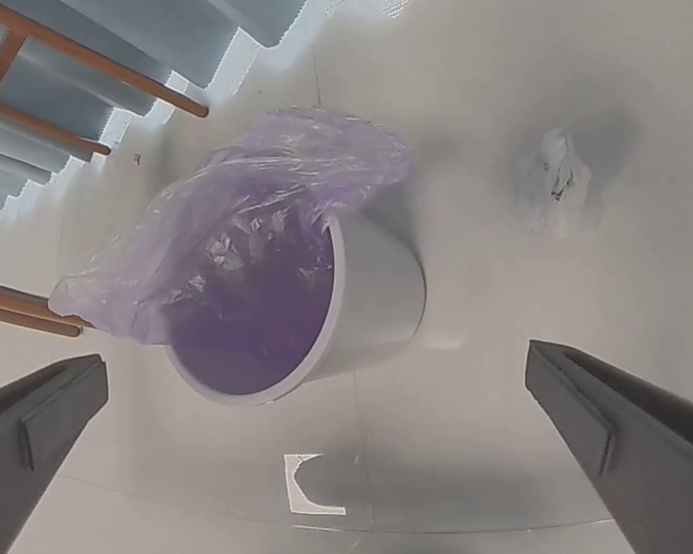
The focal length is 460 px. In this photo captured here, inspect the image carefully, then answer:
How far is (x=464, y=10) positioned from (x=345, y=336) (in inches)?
20.52

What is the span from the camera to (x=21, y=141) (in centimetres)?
90.3

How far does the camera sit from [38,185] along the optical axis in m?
1.207

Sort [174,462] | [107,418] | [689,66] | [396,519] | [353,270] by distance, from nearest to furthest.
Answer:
[353,270] < [689,66] < [396,519] < [174,462] < [107,418]

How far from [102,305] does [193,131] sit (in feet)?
2.030

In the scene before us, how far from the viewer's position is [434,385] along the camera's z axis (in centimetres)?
57.7

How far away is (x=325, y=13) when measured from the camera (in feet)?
2.438

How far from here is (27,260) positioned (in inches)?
45.51

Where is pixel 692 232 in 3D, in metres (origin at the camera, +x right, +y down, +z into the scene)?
(0.375, -0.026, 0.442)

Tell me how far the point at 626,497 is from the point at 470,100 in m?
0.599

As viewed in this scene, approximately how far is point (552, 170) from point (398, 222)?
0.228 m

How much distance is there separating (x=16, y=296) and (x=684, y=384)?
79.8 cm

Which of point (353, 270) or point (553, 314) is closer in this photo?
point (353, 270)

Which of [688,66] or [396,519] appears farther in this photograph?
[396,519]

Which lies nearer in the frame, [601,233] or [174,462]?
[601,233]

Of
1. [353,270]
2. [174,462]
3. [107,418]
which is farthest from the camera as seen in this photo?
[107,418]

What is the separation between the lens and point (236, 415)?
2.371 feet

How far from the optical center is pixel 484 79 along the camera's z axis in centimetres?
58.0

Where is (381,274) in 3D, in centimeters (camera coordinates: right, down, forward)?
(3.3, -0.2, 45.1)

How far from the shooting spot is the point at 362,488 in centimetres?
60.5

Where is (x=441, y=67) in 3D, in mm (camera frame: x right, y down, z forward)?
(142, -295, 615)

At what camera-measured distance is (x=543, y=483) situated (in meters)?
0.499

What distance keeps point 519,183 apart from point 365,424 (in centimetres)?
36.1
